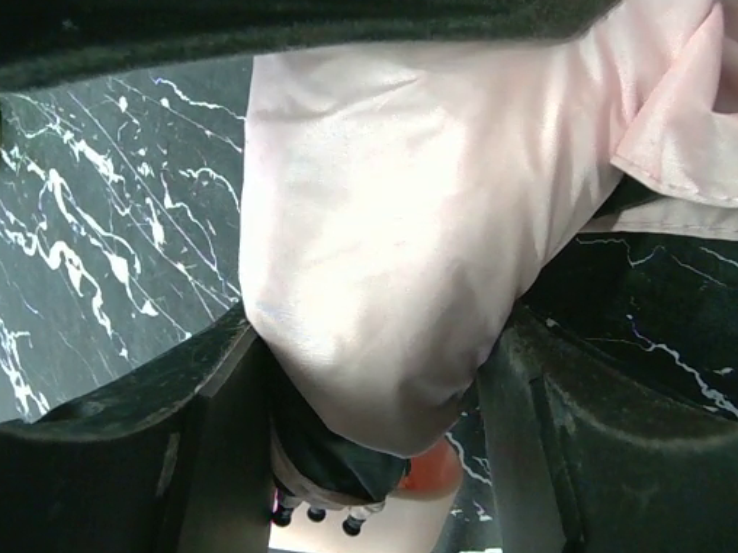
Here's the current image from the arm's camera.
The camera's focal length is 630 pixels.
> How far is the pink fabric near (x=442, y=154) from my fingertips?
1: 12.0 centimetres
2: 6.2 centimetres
2: 6.2 centimetres
